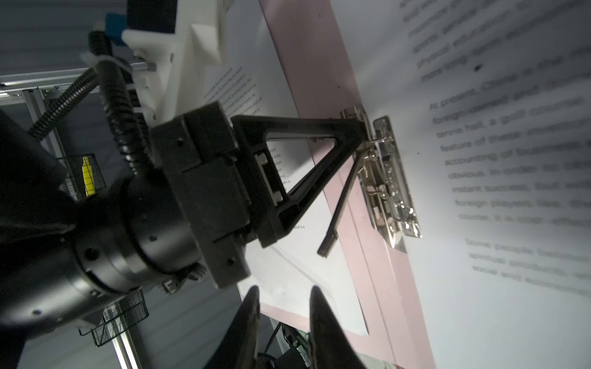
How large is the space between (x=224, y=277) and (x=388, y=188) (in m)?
0.11

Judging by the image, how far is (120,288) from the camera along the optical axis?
100mm

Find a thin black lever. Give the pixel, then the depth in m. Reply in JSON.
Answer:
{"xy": [343, 204], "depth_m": 0.139}

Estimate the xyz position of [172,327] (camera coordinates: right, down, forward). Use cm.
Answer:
(-32.9, 40.0, 60.1)

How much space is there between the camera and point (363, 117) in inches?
5.16

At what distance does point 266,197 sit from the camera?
0.349 feet

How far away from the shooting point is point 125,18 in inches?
4.28

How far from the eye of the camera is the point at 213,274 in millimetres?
79

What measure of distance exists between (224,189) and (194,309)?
2.310 feet

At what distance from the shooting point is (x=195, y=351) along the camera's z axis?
61.7cm

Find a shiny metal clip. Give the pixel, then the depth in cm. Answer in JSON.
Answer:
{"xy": [388, 178], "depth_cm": 12.8}

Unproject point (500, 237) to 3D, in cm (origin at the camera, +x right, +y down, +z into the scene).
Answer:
(9.3, 2.3, 9.0)

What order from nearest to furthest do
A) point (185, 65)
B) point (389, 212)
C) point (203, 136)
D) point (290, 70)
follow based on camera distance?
point (203, 136), point (185, 65), point (389, 212), point (290, 70)

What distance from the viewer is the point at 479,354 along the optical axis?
0.11 metres

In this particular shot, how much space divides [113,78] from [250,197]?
0.273ft

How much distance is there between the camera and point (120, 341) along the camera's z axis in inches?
21.44

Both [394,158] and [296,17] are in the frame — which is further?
[296,17]

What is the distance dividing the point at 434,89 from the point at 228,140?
0.308ft

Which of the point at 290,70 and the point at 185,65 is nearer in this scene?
the point at 185,65
